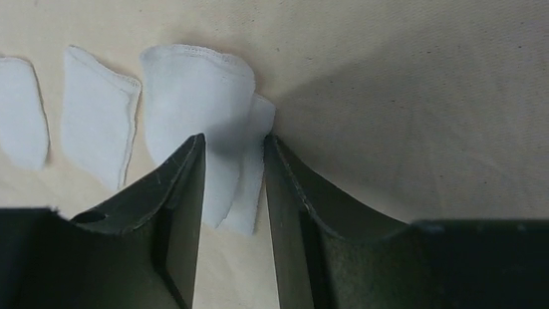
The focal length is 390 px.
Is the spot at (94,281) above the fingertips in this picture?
No.
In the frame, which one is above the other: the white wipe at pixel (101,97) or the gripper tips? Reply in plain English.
The white wipe at pixel (101,97) appears above the gripper tips in the frame.
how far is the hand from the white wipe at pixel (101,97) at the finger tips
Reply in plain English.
Roughly 7.8 cm.
